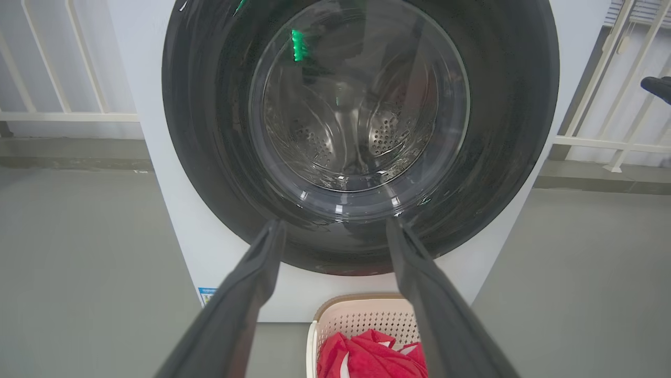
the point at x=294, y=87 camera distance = 0.35 m.
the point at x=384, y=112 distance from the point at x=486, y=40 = 0.14 m.
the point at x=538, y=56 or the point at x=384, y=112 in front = The point at x=538, y=56.
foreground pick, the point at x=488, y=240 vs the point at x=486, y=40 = The point at x=486, y=40.
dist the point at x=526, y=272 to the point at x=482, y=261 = 0.40 m.
